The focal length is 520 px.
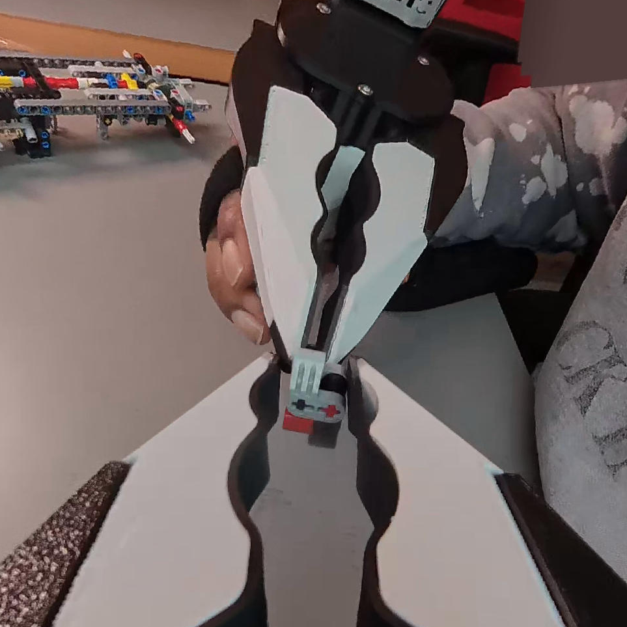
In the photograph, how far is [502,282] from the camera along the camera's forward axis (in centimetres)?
39.4

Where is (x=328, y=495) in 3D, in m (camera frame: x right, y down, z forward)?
(0.007, 0.087, 0.234)

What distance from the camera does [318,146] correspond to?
190 millimetres

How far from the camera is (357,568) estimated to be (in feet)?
0.675

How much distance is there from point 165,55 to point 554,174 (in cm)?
45.1

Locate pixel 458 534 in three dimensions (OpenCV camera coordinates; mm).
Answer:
(23, 35, 76)

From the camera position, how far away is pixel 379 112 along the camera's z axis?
8.41 inches

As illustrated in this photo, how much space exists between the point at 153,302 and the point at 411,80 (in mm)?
191

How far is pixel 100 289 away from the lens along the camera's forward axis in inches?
13.15

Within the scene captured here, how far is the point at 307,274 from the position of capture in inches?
6.20

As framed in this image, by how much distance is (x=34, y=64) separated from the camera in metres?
0.459

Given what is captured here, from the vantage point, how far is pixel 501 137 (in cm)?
36.9

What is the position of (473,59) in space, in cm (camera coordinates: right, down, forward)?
(24.6, -36.9, 90.0)

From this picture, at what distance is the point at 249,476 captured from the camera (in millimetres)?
98

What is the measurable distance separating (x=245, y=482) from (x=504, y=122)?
34.9 centimetres
